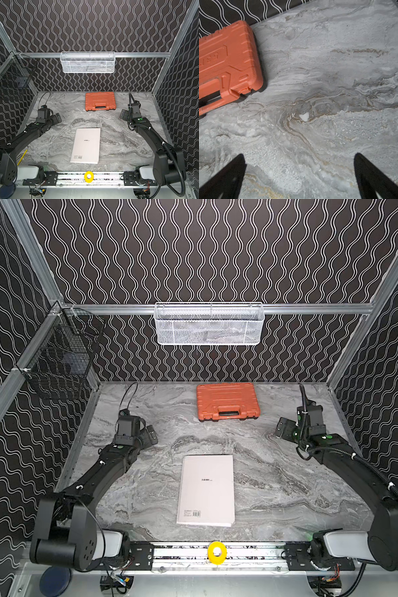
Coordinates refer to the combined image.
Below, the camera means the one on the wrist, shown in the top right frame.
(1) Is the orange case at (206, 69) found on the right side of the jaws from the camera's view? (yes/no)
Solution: No.
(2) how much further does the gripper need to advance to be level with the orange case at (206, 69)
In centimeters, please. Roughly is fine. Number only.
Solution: 20
